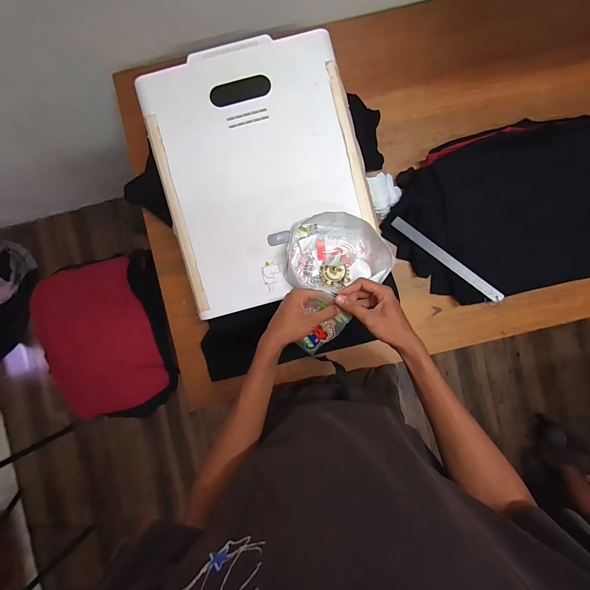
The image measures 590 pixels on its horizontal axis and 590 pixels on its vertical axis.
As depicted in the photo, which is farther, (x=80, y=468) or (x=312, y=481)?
(x=80, y=468)

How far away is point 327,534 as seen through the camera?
231 mm

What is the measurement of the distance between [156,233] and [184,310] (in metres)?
0.214

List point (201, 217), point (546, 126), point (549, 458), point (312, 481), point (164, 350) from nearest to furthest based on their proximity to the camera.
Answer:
1. point (312, 481)
2. point (201, 217)
3. point (546, 126)
4. point (164, 350)
5. point (549, 458)

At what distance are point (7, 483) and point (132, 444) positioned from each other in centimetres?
55.5

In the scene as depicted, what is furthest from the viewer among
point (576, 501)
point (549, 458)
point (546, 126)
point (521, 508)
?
point (549, 458)

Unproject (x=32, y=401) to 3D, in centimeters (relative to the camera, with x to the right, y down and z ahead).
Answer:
(-143.2, 58.2, 159.4)

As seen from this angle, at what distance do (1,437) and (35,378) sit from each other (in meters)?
0.306

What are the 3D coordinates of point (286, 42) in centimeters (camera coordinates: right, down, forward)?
(-1.6, -50.1, 58.0)

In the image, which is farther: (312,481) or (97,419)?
(97,419)

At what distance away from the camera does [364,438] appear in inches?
13.44

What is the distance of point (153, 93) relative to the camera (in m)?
0.576

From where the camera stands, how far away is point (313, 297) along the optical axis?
1.653 feet

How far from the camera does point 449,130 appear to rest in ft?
2.475

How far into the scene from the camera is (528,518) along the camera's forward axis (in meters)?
0.321

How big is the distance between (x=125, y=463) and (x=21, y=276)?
1.156 meters

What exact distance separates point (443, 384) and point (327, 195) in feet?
1.342

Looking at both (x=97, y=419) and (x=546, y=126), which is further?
(x=97, y=419)

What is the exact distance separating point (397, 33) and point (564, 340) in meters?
1.663

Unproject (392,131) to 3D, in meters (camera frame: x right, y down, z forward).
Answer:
(0.252, -0.422, 0.756)

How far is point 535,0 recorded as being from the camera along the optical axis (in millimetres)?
774

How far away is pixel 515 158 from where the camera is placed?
0.742 meters

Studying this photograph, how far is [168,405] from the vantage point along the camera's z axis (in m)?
1.531
